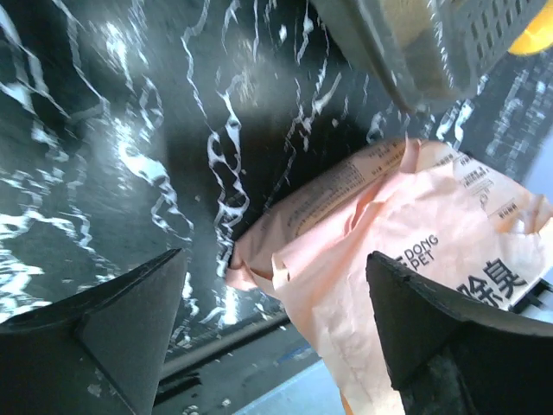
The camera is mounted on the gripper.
Q: For this image, determine the depth of the point at (426,234). Roughly is fine. Reply in plain English.
A: The depth is 9 inches.
Q: How far apart, point to point, are the point at (355,91) and the point at (426,234)? Roughly is fine. Reply in plain English.
A: They're about 5 inches apart.
Q: depth of the point at (208,376)
Roughly is fine. Reply in plain English.
A: That's 14 inches.
Q: Compute the norm of the vector from the point at (84,379) to the point at (118,254). Roughly is fine. Reply in plain English.
A: My estimate is 6 inches.
Q: So how far away from us is the point at (84,379) in this picture? Roughly is fine. Reply in plain English.
A: I'd estimate 3 inches.
